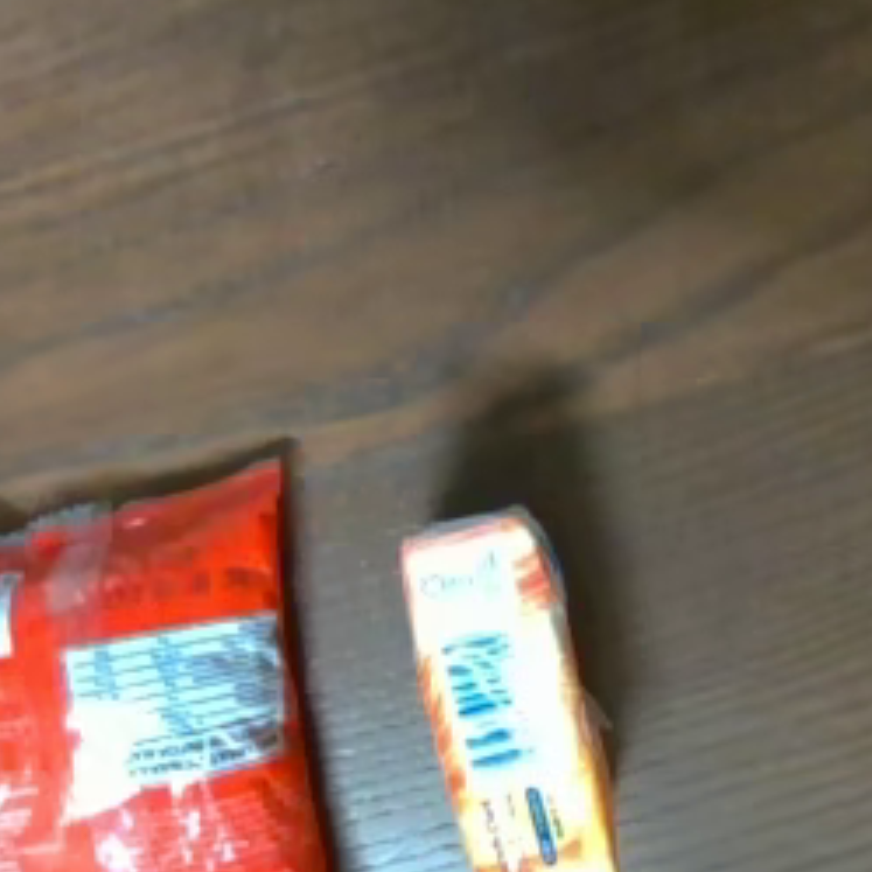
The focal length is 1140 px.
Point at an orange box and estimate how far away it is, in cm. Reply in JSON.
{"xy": [502, 691], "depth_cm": 20.8}
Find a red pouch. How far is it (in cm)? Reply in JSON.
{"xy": [50, 660], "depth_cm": 23.2}
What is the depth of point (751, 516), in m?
0.258
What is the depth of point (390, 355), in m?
0.260
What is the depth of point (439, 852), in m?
0.261
